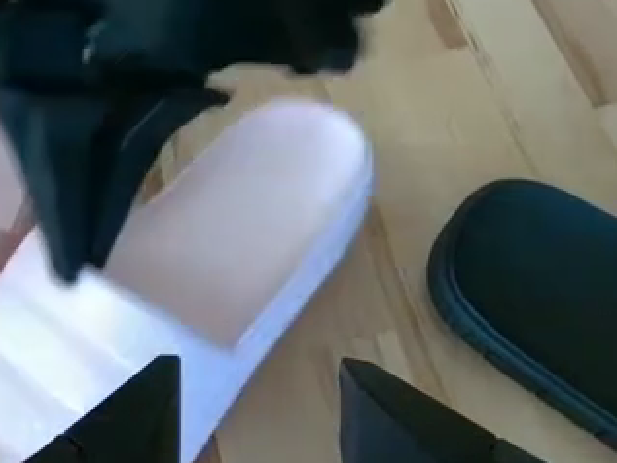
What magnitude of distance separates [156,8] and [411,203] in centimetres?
19.0

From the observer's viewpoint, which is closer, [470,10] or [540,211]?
[540,211]

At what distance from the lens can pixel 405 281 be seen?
30.1cm

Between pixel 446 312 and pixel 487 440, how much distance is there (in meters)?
0.20

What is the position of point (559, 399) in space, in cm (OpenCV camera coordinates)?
(9.7, 6.6, 25.8)

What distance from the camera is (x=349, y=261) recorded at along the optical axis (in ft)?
1.00

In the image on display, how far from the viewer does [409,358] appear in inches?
11.16

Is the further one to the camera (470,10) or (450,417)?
(470,10)

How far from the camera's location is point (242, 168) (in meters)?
0.21

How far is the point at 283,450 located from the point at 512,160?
0.599 ft

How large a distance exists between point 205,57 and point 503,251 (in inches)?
6.23

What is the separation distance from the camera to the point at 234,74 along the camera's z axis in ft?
1.16

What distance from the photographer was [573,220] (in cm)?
28.2

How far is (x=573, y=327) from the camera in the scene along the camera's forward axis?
0.859ft

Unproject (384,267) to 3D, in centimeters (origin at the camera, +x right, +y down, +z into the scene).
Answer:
(3.4, 1.7, 30.3)

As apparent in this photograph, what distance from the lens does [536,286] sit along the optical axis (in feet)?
0.88

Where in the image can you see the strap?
[49, 321]

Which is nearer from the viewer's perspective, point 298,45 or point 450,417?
point 450,417
